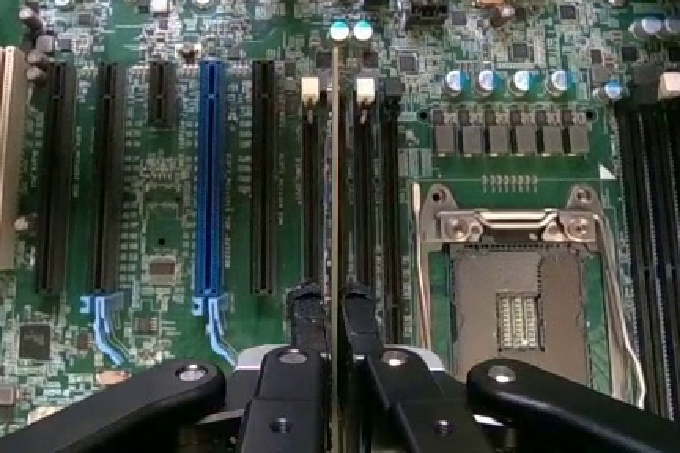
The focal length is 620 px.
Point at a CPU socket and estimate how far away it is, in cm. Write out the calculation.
Pixel: (517, 296)
Edge pixels: (453, 316), (583, 314)
Size in the image = √((583 - 453)² + (316 - 314)²) = 130 px
Real size ≈ 4.8 cm
Distance from the camera = focal length · real size / size in the image = 620 · 4.8 / 130 = 22.9 cm
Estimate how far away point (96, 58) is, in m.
0.253
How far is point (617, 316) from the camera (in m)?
0.229
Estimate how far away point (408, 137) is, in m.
0.244
